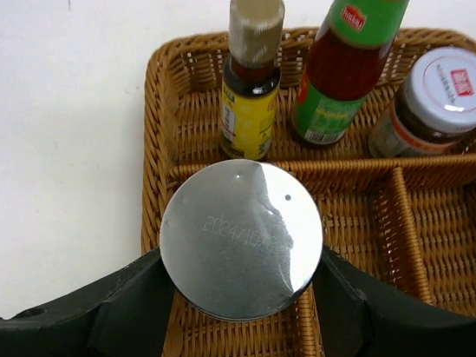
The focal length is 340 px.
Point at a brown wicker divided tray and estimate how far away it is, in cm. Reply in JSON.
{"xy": [440, 226], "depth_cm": 29.8}
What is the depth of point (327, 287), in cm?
11.7
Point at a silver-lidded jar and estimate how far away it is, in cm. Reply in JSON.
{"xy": [242, 229], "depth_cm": 11.9}
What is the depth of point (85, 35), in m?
0.351
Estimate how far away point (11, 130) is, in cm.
31.4
